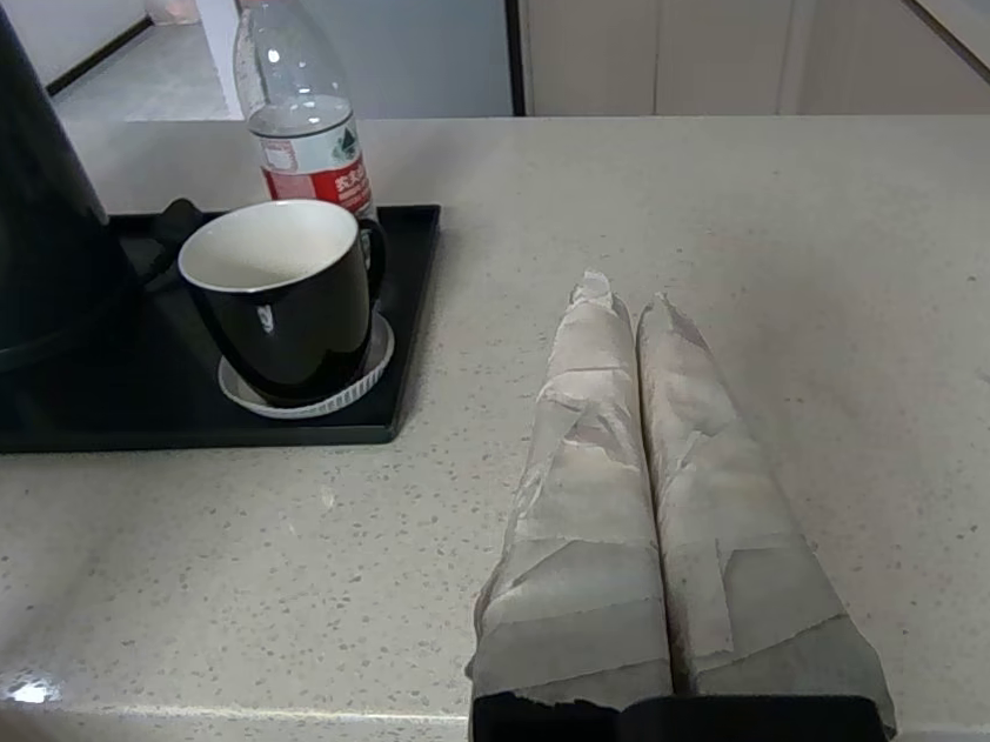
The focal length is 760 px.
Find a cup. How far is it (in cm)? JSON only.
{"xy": [310, 291], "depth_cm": 38.1}
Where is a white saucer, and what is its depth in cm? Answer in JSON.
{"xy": [238, 390], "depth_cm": 43.4}
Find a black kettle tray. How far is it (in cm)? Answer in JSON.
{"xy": [122, 396], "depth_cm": 43.8}
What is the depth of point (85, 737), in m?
0.316
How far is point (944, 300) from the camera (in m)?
0.504
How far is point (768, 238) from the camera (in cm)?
55.6
